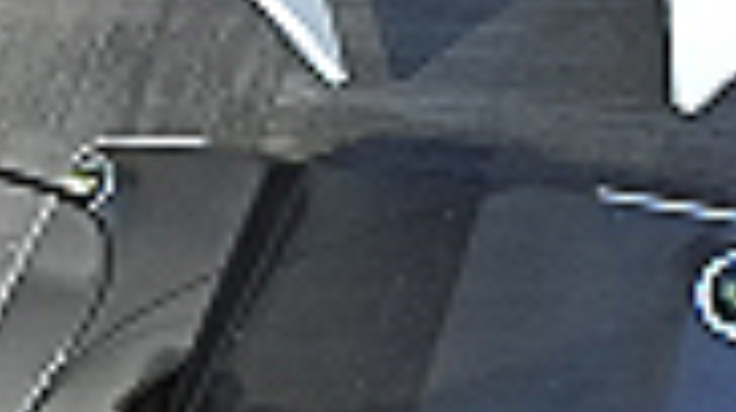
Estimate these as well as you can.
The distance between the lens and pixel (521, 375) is 45.7 centimetres.
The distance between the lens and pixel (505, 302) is 48.2 centimetres.
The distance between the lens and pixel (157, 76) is 107.8 centimetres.
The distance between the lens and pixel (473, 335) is 48.0 centimetres.
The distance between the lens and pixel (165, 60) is 108.1 centimetres.
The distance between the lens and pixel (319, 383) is 53.2 centimetres.
